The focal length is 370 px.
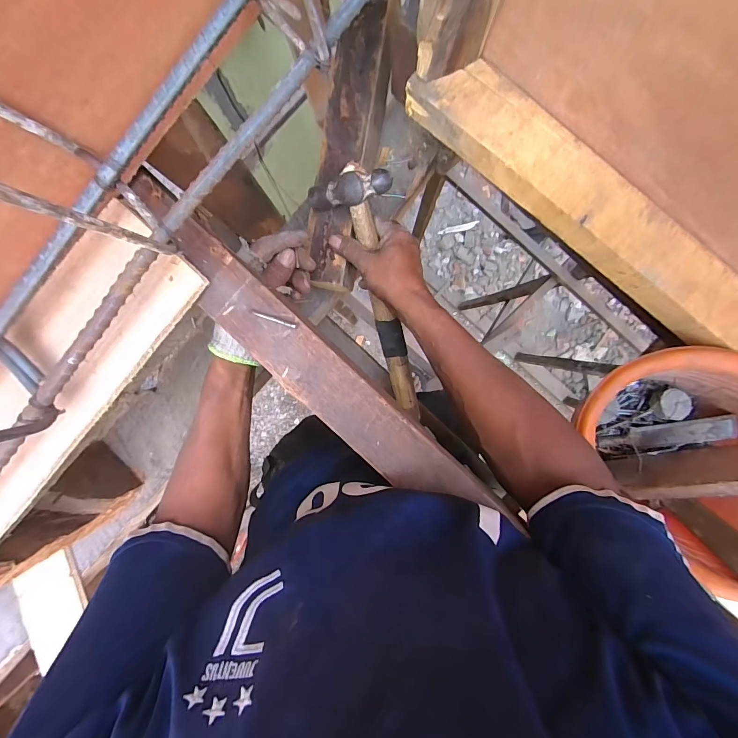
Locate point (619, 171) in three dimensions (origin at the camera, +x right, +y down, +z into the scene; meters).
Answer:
(0.228, -0.180, 0.340)

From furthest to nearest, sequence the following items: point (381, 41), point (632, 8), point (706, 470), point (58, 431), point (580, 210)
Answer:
point (381, 41) > point (706, 470) > point (580, 210) > point (58, 431) > point (632, 8)

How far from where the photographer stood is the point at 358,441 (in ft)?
1.008

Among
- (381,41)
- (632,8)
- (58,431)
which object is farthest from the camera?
(381,41)

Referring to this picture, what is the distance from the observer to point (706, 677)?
18.2cm

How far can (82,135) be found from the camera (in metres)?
0.247

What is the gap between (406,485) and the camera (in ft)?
1.009

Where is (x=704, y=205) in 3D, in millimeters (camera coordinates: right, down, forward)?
(280, -136, 312)

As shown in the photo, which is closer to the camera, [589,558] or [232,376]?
[589,558]

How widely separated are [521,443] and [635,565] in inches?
4.68

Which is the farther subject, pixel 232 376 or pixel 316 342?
pixel 232 376

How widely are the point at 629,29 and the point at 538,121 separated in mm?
98

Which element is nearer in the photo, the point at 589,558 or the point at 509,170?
the point at 589,558

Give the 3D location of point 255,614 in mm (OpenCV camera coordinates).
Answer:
(-67, 145, 222)

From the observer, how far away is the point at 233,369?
0.395 metres

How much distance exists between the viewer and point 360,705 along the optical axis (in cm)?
17.4

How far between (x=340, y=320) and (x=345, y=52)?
0.667 m

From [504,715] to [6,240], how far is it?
393 mm

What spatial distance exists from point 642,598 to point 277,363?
287mm

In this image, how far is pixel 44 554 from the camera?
434 mm

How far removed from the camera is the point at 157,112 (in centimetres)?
25.0

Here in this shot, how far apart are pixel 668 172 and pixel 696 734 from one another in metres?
0.368

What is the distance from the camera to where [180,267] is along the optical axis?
0.950ft
